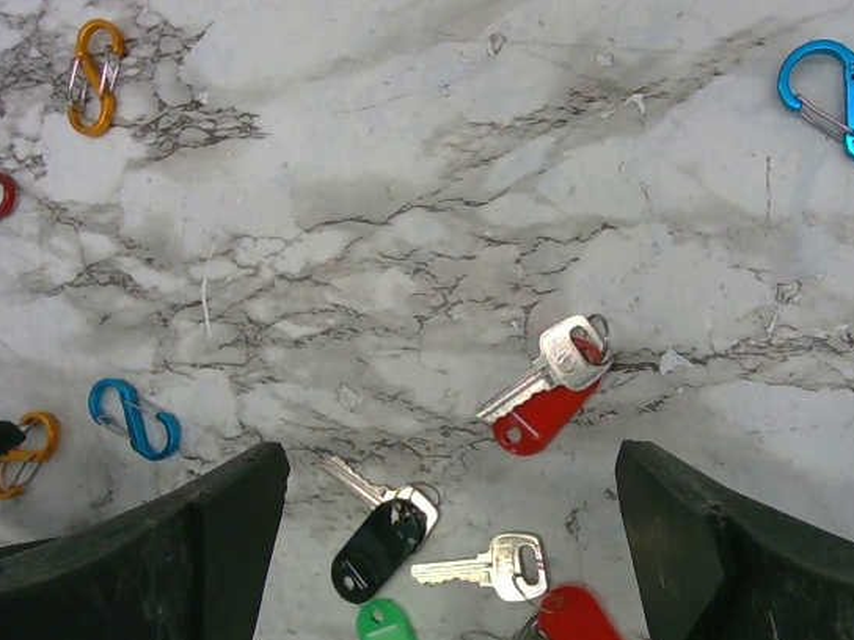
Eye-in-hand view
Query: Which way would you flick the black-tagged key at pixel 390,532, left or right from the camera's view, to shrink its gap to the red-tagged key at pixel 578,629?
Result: right
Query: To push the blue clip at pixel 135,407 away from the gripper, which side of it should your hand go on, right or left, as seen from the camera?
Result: right
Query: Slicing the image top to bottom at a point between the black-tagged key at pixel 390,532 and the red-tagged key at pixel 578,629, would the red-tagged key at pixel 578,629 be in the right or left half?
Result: right
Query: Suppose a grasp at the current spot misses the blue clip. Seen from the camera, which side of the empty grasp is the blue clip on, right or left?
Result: left
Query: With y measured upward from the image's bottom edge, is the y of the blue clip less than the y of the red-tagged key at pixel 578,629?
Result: no
